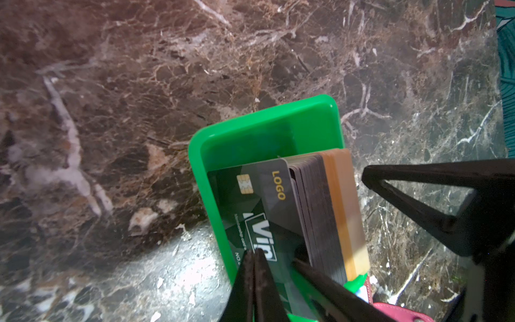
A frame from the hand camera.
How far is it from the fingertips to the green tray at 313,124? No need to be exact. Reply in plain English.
The straight-line distance between the gripper tips and the green tray at 313,124 is 9cm.
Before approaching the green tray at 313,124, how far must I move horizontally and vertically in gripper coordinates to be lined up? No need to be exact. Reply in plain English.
The sideways and vertical offset from the gripper's axis to the green tray at 313,124 is 4cm to the right and 5cm up.
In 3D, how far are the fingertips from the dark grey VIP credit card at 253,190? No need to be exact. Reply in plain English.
Distance from the claw tips to the dark grey VIP credit card at 253,190 is estimated at 3cm.
